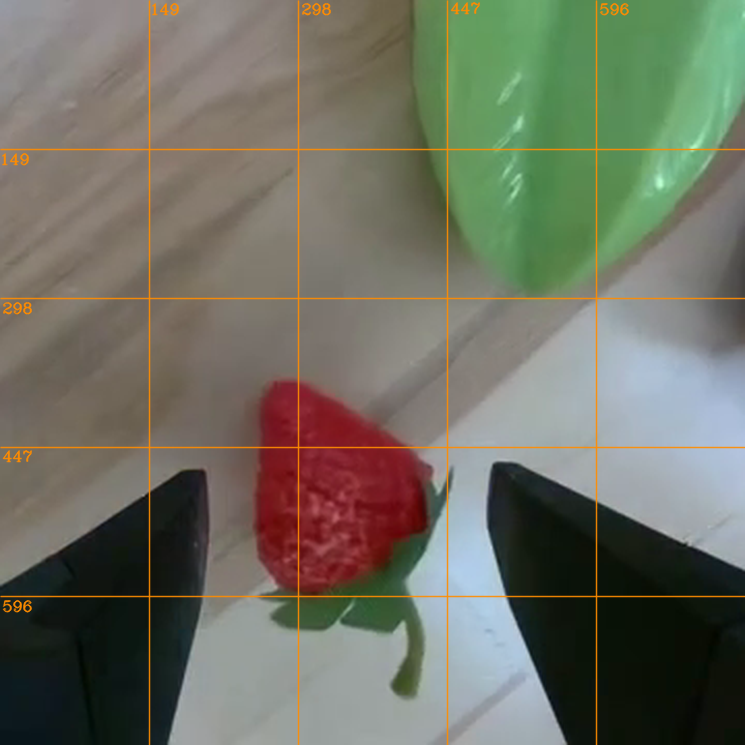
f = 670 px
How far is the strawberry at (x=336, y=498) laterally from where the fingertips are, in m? The side-to-side move that centers the gripper on the strawberry at (x=336, y=498) is 0.002 m left.
